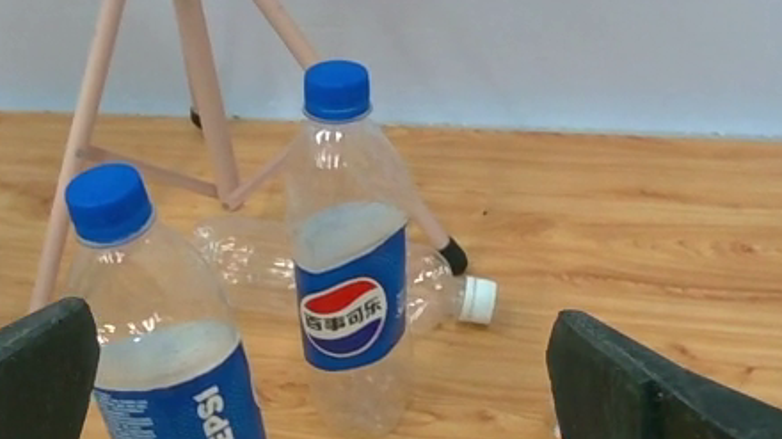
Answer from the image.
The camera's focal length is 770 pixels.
Question: Compared with the white cap at pixel (x=480, y=288), is the bottle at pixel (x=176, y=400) on the right or the left in the picture?
Answer: left

Question: Vertical direction only, in the image: which way is the bottle from the white cap at pixel (x=480, y=288), up or down?
Answer: down

Question: The bottle stays put while the white cap at pixel (x=480, y=288) is moved to it. Is that move closer to the camera or farther from the camera?
Answer: closer

